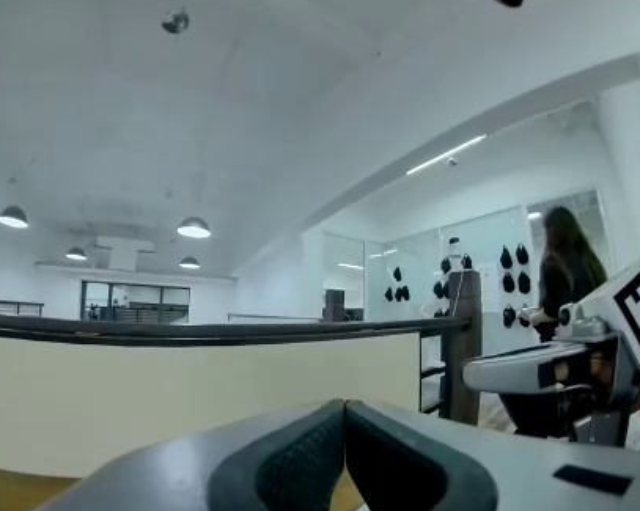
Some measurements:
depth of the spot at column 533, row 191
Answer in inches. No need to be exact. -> around 86 in
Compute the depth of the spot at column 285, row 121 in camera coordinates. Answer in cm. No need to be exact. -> around 294 cm
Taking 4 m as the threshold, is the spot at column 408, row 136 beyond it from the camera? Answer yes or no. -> no
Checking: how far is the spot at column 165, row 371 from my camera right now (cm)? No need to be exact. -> around 35 cm
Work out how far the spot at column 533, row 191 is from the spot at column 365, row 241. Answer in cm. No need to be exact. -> around 261 cm
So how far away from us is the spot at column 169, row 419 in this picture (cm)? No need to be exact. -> around 33 cm
